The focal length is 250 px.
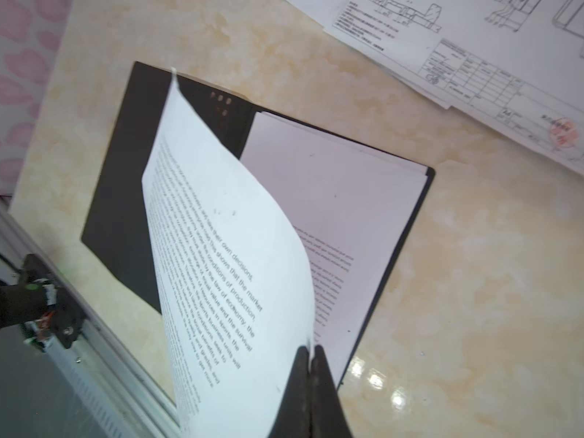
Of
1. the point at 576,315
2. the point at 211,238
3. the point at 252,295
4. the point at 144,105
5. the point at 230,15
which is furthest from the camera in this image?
the point at 144,105

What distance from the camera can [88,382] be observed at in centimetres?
43.4

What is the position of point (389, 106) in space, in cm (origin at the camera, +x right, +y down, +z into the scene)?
(10.5, -11.2, 25.4)

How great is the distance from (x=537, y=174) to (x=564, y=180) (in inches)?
0.76

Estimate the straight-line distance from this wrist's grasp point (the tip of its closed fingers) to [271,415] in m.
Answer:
0.036

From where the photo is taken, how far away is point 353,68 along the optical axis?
0.894 ft

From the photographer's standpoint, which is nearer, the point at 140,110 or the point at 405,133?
the point at 405,133

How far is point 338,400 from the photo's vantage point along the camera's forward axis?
66 mm

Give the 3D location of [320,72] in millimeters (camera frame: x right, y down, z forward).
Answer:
(35, -162, 289)

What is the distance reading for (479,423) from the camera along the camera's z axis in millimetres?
210

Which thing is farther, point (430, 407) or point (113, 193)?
point (113, 193)

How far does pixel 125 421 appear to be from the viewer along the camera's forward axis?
0.393 m

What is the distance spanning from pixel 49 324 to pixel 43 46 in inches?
21.17

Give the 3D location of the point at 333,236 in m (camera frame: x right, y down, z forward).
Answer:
(0.046, 0.018, 0.268)

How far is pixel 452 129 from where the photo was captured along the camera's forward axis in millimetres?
229

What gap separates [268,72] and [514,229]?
1.032 feet

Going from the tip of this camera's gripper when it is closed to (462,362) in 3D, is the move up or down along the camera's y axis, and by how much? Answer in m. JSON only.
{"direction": "down", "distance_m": 0.075}

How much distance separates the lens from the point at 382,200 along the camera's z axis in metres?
0.247

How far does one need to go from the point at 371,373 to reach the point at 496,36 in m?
0.331

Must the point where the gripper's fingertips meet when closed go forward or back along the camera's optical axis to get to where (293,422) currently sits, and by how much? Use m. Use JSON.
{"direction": "back", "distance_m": 0.033}

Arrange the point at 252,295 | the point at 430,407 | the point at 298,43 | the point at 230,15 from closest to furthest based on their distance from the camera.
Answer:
the point at 252,295, the point at 430,407, the point at 298,43, the point at 230,15

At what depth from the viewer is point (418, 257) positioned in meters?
0.237

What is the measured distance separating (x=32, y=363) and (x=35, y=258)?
18.7 centimetres

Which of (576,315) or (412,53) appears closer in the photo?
(576,315)

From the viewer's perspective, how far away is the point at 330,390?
0.070m

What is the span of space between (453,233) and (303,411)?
225 millimetres

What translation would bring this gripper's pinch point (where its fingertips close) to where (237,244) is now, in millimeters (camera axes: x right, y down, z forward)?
(-34, -38, 36)
